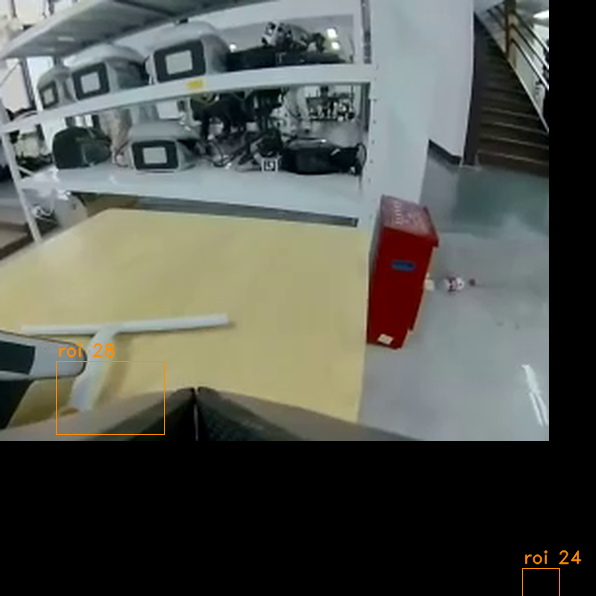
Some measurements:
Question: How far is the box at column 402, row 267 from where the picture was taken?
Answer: It's roughly 102.3 cm from the lens.

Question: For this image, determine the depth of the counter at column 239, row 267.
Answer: Looks like 39.5 cm.

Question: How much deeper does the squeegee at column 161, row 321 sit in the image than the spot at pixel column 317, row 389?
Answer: 4.6 cm farther.

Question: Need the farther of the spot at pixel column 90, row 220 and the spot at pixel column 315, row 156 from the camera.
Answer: The spot at pixel column 315, row 156 is the farther one.

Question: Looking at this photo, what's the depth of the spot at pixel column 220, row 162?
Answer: Maybe 141.6 cm.

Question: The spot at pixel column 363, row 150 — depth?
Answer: Roughly 123.3 cm from the viewpoint.

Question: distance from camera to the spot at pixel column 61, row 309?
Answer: Around 28.8 cm.

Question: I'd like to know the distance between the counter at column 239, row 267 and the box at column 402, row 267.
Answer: Estimated: 80.6 cm.

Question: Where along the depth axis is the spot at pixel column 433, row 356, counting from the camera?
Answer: Depth: 113.0 cm.

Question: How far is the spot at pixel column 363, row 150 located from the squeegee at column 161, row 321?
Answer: My estimate is 114.9 cm.

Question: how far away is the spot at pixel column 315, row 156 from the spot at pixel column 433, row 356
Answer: About 96.2 cm.

